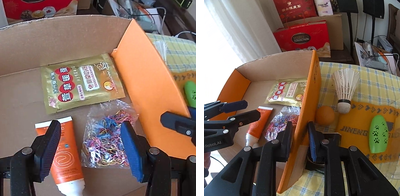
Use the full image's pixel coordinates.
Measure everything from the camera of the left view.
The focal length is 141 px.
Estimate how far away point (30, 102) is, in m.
0.200
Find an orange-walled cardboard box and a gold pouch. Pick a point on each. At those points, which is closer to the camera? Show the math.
Orange-walled cardboard box: pixel (148, 87), depth ≈ 18.1 cm
Gold pouch: pixel (82, 83), depth ≈ 21.7 cm
Comparison: 18.1 < 21.7
Closer to the camera: orange-walled cardboard box
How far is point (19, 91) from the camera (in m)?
0.205
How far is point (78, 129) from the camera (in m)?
0.192
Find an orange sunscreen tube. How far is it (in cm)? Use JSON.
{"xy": [66, 160], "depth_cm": 14.9}
